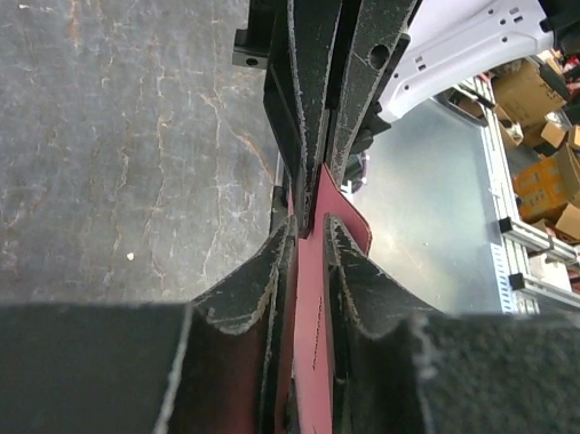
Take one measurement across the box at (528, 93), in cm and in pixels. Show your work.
True span ≈ 27.8 cm
Opposite edges: (507, 112), (544, 81)
Span in pixels = √((544 - 507)² + (112 - 81)²) = 48 px
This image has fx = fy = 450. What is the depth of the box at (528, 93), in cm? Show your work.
Distance = focal length · true span / span in pixels = 450 · 27.8 / 48 = 260.6 cm
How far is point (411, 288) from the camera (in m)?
0.649
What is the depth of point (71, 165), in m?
0.430
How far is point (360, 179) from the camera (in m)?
0.673
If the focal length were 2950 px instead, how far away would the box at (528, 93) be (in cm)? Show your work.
Distance = focal length · true span / span in pixels = 2950 · 27.8 / 48 = 1708.5 cm
